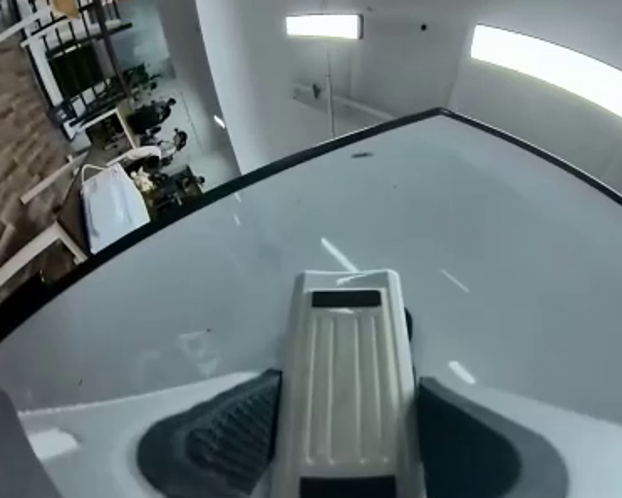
farther of the board @ x=567, y=327 and the ribbed eraser @ x=347, y=393	the board
the point at x=398, y=475 observed depth	2.5 inches
the point at x=448, y=124 → the ribbed eraser @ x=347, y=393 length	15.0 inches
the point at x=205, y=123 depth	167.1 inches
foreground pick, the point at x=448, y=124 vs the point at x=364, y=371	the point at x=364, y=371
